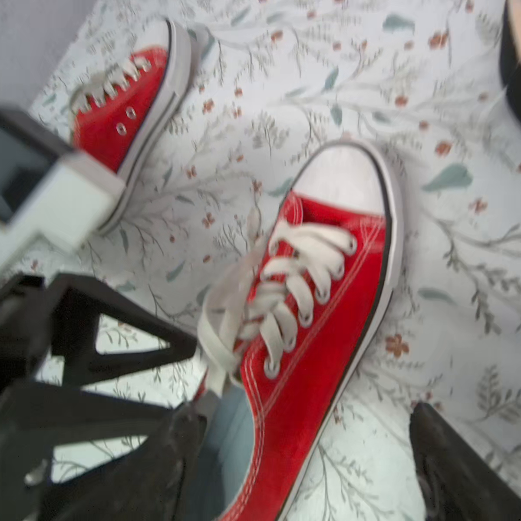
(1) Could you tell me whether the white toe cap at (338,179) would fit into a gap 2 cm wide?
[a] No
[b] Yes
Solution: a
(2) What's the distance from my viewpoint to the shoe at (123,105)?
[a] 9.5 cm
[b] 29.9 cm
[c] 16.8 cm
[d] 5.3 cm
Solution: b
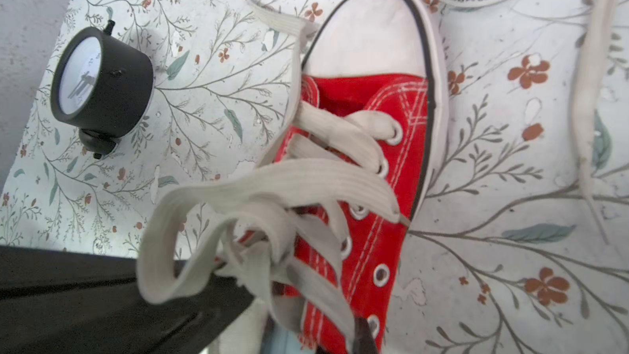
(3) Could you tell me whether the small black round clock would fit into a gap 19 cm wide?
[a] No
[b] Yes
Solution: b
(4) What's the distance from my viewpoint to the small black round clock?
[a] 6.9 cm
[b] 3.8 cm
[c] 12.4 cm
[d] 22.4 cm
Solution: d
